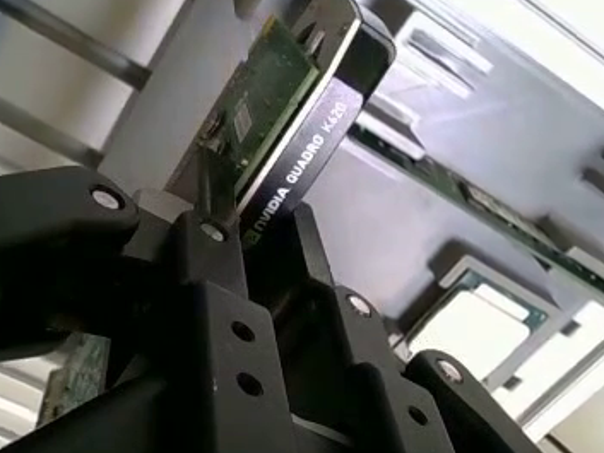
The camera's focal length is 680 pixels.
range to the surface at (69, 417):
2.8 in
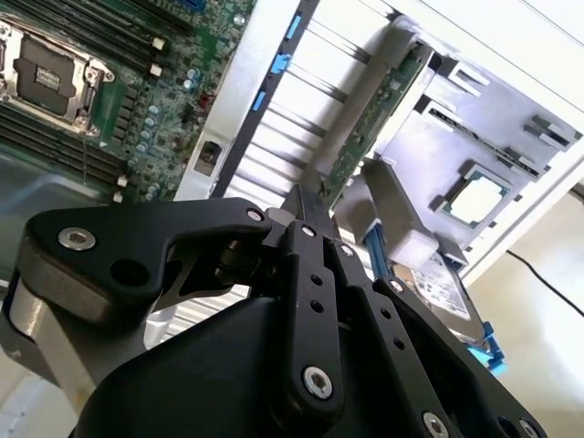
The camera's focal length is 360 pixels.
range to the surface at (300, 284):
3.4 in
